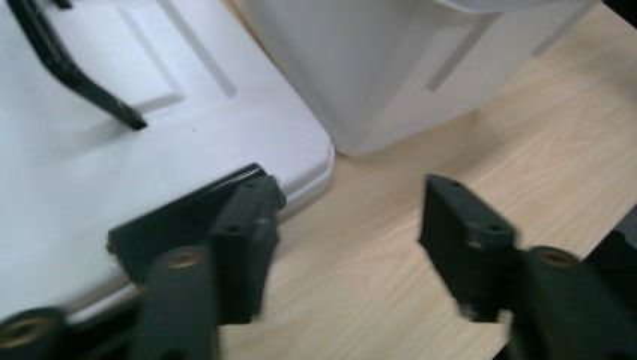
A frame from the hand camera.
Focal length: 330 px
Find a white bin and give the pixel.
column 376, row 68

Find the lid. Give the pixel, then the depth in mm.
column 113, row 150, 155 mm

